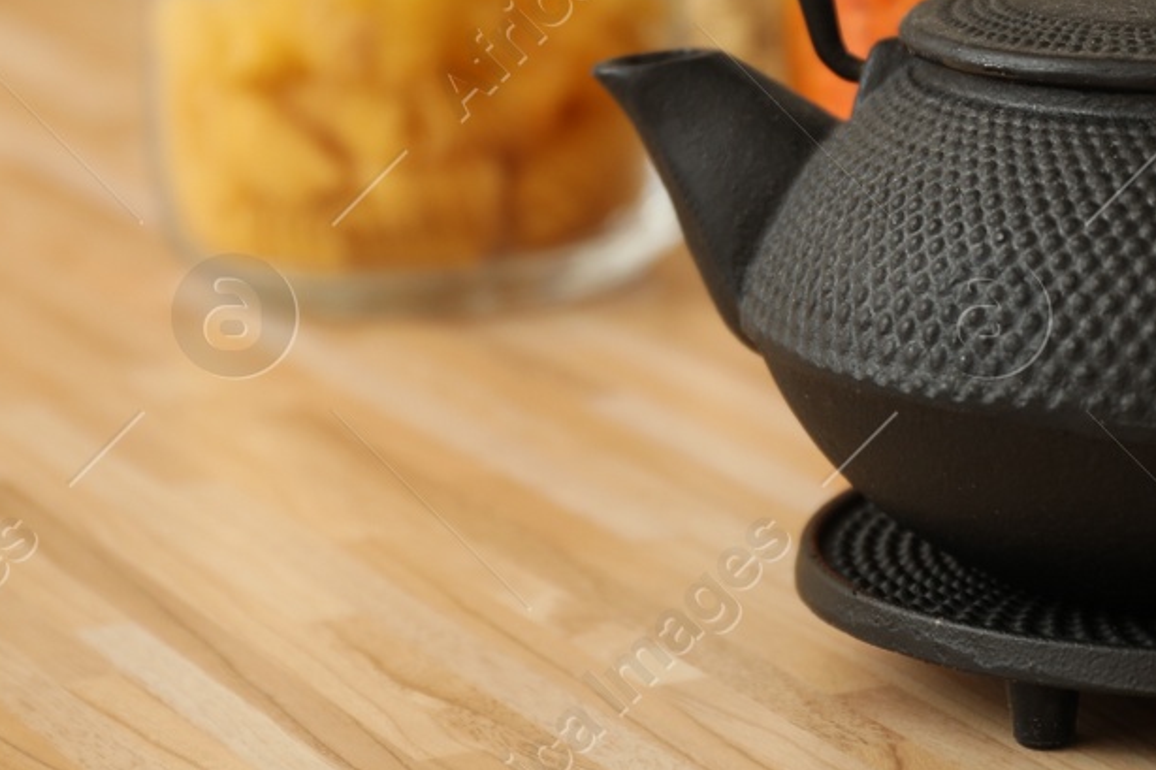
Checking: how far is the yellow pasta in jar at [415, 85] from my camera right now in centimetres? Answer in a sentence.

I'd estimate 96.2 centimeters.

